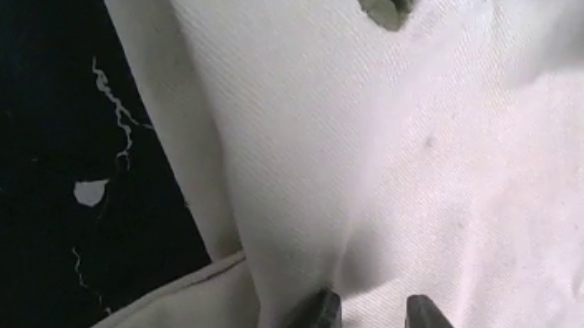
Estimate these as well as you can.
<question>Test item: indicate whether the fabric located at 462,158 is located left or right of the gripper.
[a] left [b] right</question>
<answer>[b]</answer>
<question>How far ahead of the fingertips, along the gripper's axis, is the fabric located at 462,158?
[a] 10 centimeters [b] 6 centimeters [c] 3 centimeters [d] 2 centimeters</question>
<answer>[c]</answer>
